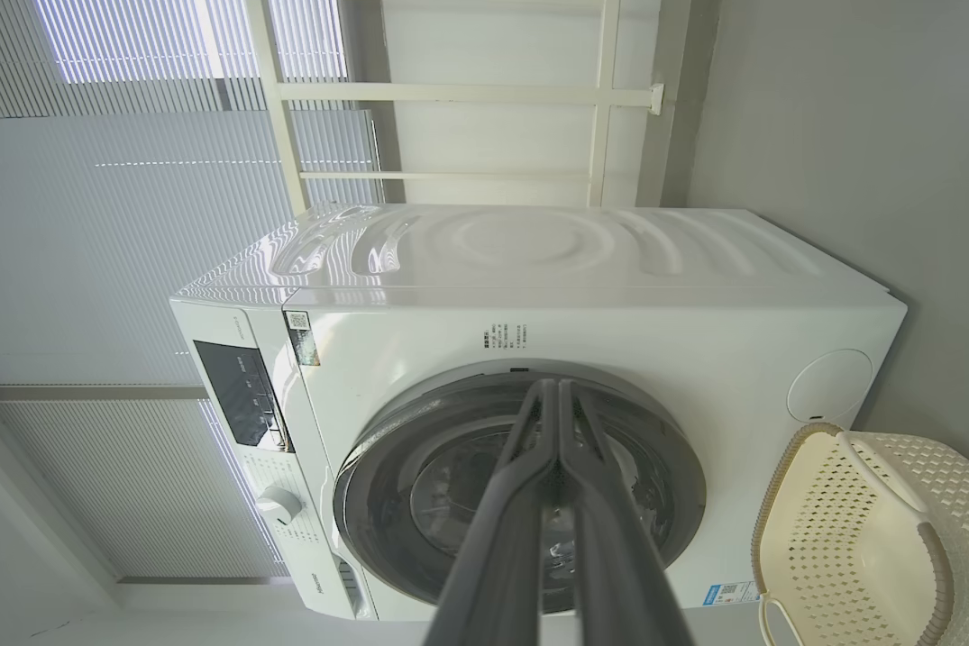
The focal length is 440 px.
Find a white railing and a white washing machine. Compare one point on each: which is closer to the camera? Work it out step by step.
White railing: pixel (602, 95), depth ≈ 105.4 cm
White washing machine: pixel (378, 329), depth ≈ 44.0 cm
Compare the depths: 44.0 < 105.4
Answer: white washing machine
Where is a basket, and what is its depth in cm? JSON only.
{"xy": [902, 554], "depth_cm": 51.1}
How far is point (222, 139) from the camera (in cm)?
108.1
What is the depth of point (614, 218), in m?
0.674
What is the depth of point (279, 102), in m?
0.933
